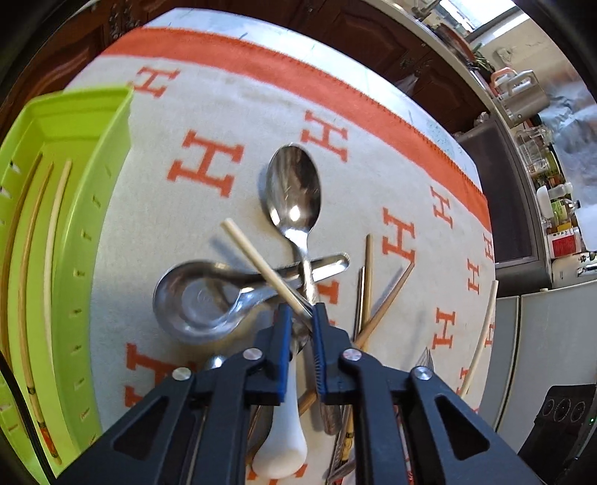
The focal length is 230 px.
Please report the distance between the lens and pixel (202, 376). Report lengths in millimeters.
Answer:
Close to 69 mm.
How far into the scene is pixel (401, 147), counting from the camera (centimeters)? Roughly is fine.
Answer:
Approximately 23 cm.
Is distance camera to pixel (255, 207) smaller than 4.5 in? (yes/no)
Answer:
No
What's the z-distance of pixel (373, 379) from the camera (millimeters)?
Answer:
The depth is 64 mm.
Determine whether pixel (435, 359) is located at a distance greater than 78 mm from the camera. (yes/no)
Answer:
Yes
